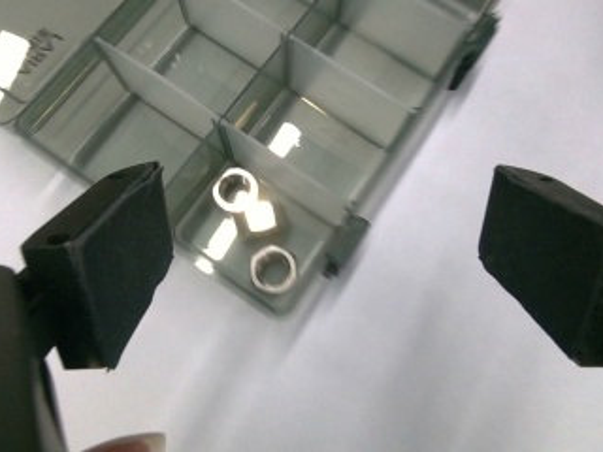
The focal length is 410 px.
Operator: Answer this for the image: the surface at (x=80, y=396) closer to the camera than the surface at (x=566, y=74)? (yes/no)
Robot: Yes.
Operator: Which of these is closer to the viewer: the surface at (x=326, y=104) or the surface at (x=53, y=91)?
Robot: The surface at (x=53, y=91).
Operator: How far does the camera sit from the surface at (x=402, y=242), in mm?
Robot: 200 mm.
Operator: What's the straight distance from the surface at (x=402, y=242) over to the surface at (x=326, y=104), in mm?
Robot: 78 mm.
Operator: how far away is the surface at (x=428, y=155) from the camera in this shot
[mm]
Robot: 210 mm.
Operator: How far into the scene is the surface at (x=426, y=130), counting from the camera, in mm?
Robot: 213 mm.
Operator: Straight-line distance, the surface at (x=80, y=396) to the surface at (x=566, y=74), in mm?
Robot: 295 mm.
